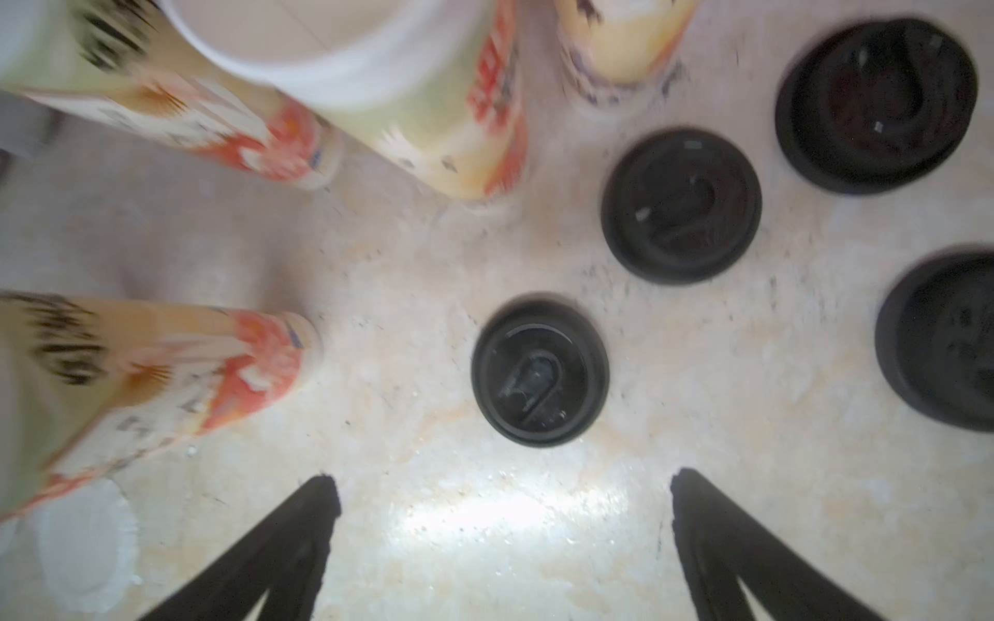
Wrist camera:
**Question:** If the photo were rotated 180 degrees, which side of the cup would the black lid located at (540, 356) be on, left or right?
A. left
B. right
**Answer:** A

**Question:** Where should a highlight box go to cover the cup, right or left?
A. right
B. left
**Answer:** B

**Question:** If the two objects were slid sideways until they lined up along the camera's line of sight, which would be blocked from view, the black lid or the cup?
A. the cup
B. the black lid
**Answer:** B

**Question:** Does the cup fail to be nearer the lens than the black lid?
A. yes
B. no
**Answer:** B

